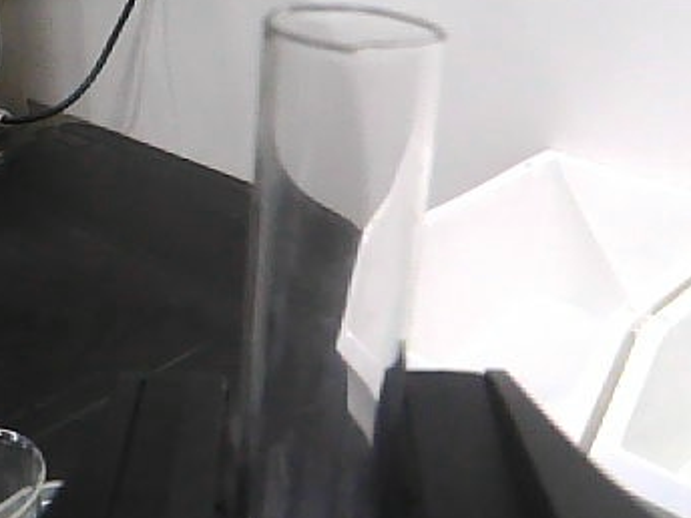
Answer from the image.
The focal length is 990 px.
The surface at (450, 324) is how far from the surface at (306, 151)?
~55.9 centimeters.
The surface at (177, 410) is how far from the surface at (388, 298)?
~2.5 centimeters.
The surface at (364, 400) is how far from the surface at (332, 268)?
~1.5 centimeters.
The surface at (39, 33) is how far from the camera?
~111.2 centimeters.
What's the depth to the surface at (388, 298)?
~10.5 centimeters.
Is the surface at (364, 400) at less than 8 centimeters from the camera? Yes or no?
No.
